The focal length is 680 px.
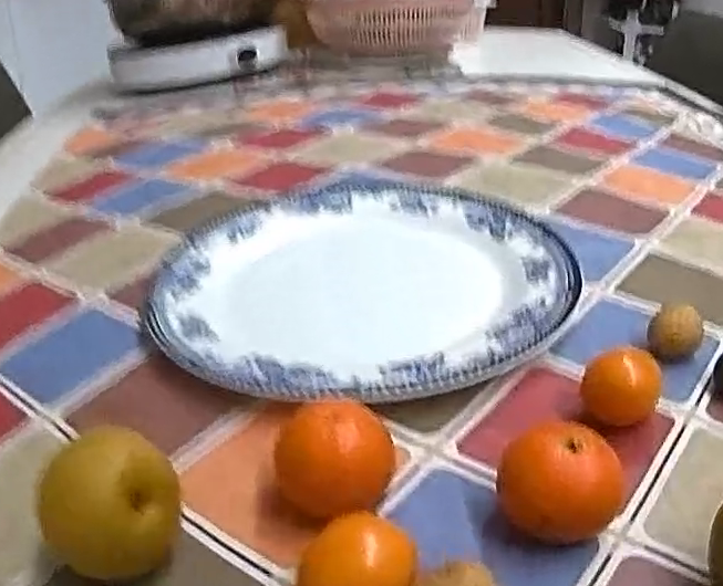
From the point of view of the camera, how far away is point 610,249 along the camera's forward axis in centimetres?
38.6

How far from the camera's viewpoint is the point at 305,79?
83.3 centimetres

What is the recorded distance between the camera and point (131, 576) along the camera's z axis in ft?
0.61

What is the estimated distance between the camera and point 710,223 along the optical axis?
0.42m

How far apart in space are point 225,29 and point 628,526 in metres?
0.80

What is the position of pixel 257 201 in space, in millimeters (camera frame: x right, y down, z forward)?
(-72, -65, 468)

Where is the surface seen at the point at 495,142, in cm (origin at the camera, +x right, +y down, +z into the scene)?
(11.1, -13.2, 56.7)

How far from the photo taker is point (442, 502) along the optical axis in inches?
8.73

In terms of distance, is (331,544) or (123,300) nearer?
(331,544)

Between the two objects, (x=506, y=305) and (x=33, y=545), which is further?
(x=506, y=305)

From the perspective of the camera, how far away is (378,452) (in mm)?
213

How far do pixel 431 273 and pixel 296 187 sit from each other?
168 millimetres

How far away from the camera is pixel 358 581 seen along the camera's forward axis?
0.17 metres

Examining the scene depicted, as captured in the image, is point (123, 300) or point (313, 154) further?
point (313, 154)

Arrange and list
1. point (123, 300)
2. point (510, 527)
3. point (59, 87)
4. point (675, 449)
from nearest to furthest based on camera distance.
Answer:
1. point (510, 527)
2. point (675, 449)
3. point (123, 300)
4. point (59, 87)

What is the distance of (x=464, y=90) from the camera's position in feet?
2.45

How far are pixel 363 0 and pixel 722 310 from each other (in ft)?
2.00

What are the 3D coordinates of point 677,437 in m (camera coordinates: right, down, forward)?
(0.123, 0.053, 0.242)

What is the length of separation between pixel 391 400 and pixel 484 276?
0.361 ft

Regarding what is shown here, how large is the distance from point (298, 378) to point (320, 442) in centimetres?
6.4

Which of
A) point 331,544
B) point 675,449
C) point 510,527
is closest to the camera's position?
point 331,544

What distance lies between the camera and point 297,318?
0.33 metres

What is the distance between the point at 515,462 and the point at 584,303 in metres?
0.15
